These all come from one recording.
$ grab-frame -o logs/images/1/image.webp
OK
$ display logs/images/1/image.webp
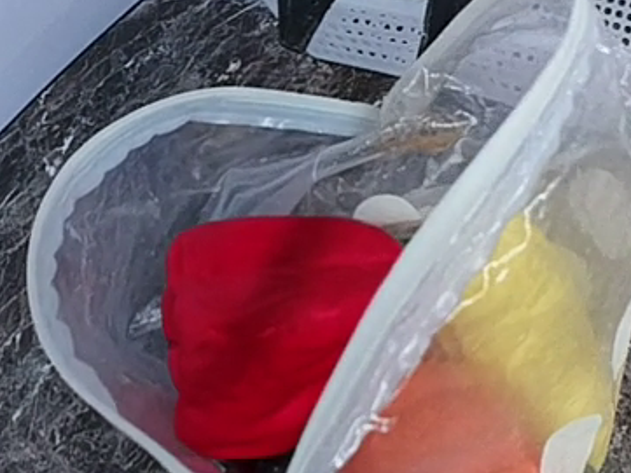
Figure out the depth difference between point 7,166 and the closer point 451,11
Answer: 313 mm.
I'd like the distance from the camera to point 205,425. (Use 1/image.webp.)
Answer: 166 mm.
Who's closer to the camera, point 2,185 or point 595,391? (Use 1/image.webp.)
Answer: Point 595,391.
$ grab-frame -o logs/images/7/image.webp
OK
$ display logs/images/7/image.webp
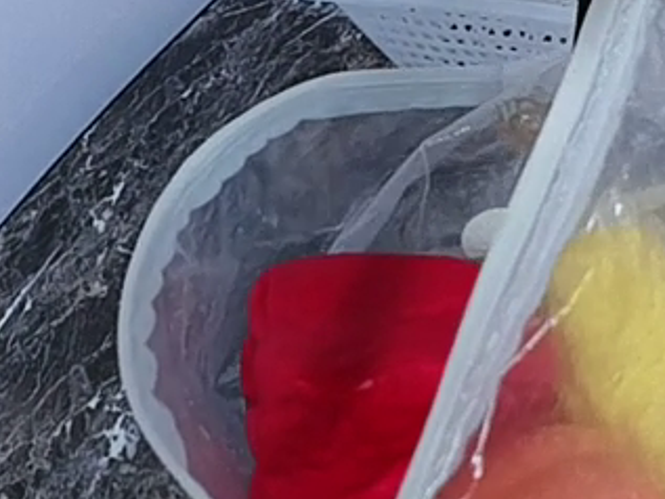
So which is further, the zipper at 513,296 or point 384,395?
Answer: Point 384,395.
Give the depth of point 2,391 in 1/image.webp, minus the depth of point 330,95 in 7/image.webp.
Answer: 182 mm.
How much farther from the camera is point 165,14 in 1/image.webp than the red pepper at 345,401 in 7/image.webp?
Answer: 378 mm.
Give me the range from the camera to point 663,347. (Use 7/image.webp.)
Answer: 140 mm.
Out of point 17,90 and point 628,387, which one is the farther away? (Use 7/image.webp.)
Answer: Point 17,90.
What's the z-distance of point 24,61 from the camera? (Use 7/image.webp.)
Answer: 533 mm.
